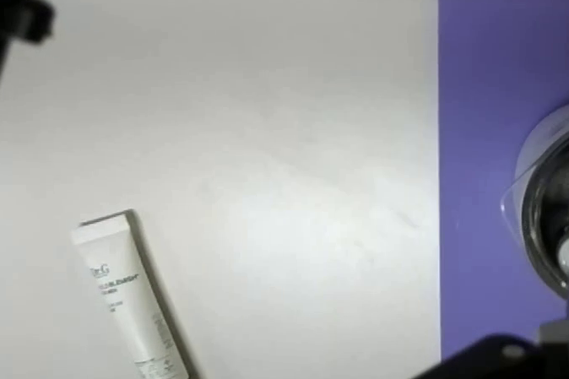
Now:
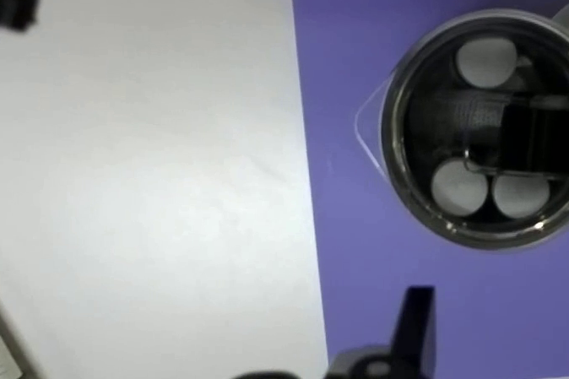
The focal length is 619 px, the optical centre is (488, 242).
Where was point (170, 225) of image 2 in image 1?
[319, 260]
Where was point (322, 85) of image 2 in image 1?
[456, 147]
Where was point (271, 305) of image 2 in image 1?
[396, 334]
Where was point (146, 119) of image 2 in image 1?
[307, 170]
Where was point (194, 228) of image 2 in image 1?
[338, 263]
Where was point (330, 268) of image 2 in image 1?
[450, 305]
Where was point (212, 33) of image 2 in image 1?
[368, 100]
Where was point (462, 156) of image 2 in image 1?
out of view
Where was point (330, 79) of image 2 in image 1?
[464, 142]
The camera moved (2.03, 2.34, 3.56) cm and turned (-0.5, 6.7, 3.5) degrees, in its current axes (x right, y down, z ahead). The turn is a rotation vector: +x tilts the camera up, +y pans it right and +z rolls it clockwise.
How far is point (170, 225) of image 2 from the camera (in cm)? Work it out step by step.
Same point in image 1: (319, 260)
Lens distortion: small
With the camera's turn undone = (319, 260) rotated by (0.5, -6.7, -3.5) degrees = (240, 268)
Parallax in x = 240 - 170 = 70 px
Pixels from centre = 240 - 488 = -248 px
Depth = (focal length · move right - pixels from centre · move ahead) / parallax = (619 · 2.03 - (-248) · 3.56) / 70 = (1256.57 - (-882.88)) / 70 = 2139.45 / 70 = 30.6 cm
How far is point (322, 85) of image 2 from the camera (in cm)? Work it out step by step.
Same point in image 1: (456, 147)
Lens distortion: small
With the camera's turn undone = (456, 147) rotated by (0.5, -6.7, -3.5) degrees = (377, 145)
Parallax in y = 145 - 85 = 60 px
Pixels from centre = 145 - 242 = -97 px
Depth = (focal length · move down - pixels from centre · move ahead) / parallax = (619 · 2.34 - (-97) · 3.56) / 60 = (1448.46 - (-345.32)) / 60 = 1793.78 / 60 = 29.9 cm
